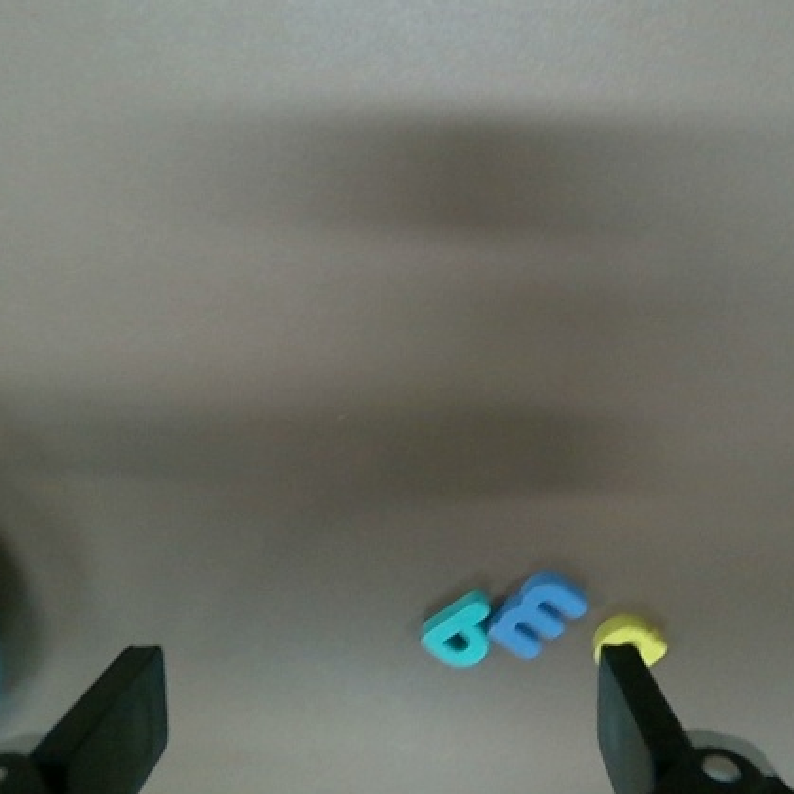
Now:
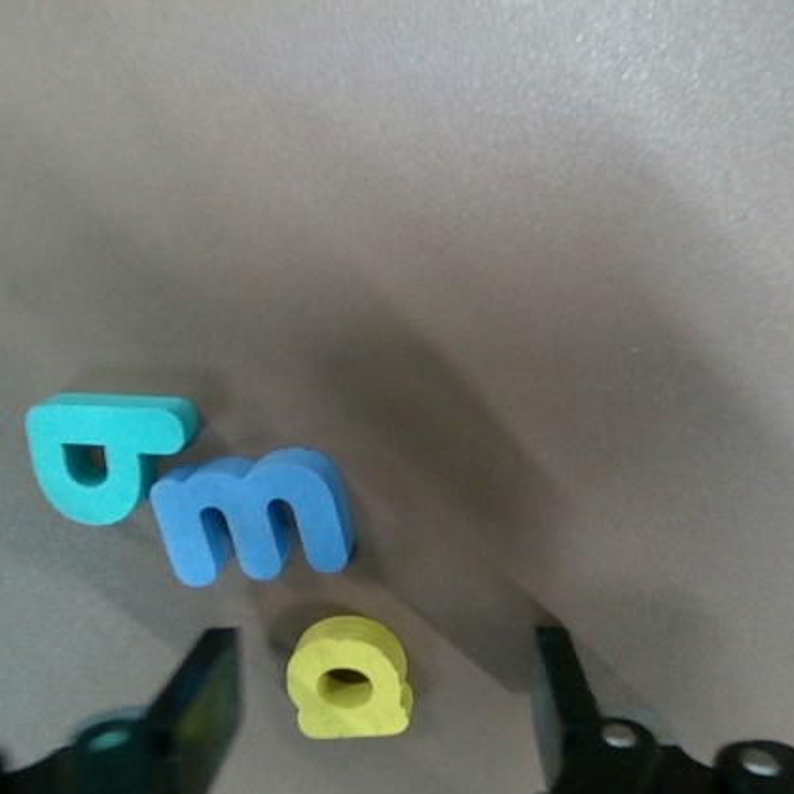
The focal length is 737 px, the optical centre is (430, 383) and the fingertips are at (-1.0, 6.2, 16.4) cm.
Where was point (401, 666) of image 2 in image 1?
[643, 626]
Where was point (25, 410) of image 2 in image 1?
[419, 639]
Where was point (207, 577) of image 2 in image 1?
[535, 650]
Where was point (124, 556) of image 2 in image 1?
[496, 665]
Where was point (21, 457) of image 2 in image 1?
[427, 656]
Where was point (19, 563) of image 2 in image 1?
[458, 696]
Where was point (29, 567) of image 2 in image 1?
[462, 694]
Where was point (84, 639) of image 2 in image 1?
[504, 705]
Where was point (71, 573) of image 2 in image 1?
[480, 685]
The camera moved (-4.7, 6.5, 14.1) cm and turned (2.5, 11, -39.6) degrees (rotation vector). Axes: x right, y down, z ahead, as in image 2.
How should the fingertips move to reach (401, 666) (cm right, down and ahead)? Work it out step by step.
Same point in image 1: (643, 626)
Lens distortion: small
Corrected for the turn = (643, 626) rotated by (-2.5, -11, 39.6) degrees = (297, 690)
Shift in x = 297 - 401 = -104 px
Pixels from centre = 297 - 430 = -133 px
Depth = (focal length * move right - pixels from centre * move ahead) / shift = (737 * (-4.7) - (-133) * 14.1) / (-104) = (-3463.9 - (-1875.3)) / (-104) = -1588.6 / (-104) = 15.3 cm
Right of the camera = (x - centre x) * depth / focal length = (401 - 430) * 15.3 / 737 = -0.6 cm
Down from the camera = (y - centre y) * depth / focal length = (666 - 383) * 15.3 / 737 = 5.9 cm
From the fingertips = (right, down, depth) - fingertips = (-0.6, 5.9, 15.3) - (-1.0, 6.2, 16.4) = (0.4, -0.3, -1.1) cm
Between the fingers? yes
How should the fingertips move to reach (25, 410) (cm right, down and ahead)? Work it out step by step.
Same point in image 1: (419, 639)
Lens distortion: small
Corrected for the turn = (419, 639) rotated by (-2.5, -11, 39.6) degrees = (102, 566)
Shift in y = 566 - 410 = 156 px
Pixels from centre = 566 - 383 = 183 px
Depth = (focal length * move down - pixels from centre * move ahead) / shift = (737 * 6.5 - 183 * 14.1) / 156 = (4790.5 - 2580.3) / 156 = 2210.2 / 156 = 14.2 cm
Right of the camera = (x - centre x) * depth / focal length = (25 - 430) * 14.2 / 737 = -7.8 cm
Down from the camera = (y - centre y) * depth / focal length = (410 - 383) * 14.2 / 737 = 0.5 cm
From the fingertips = (right, down, depth) - fingertips = (-7.8, 0.5, 14.2) - (-1.0, 6.2, 16.4) = (-6.8, -5.7, -2.2) cm
Between the fingers? no
